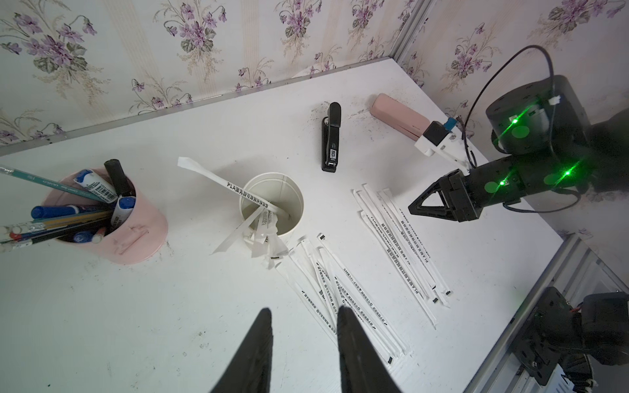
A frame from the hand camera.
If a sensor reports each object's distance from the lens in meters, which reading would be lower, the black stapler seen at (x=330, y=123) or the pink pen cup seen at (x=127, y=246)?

the pink pen cup

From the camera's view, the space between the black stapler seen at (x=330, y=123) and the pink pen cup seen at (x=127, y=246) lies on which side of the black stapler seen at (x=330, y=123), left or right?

left

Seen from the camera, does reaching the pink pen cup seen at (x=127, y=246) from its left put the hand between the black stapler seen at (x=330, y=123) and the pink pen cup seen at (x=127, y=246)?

no

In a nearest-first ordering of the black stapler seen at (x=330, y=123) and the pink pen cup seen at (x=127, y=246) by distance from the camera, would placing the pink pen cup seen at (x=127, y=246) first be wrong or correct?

correct

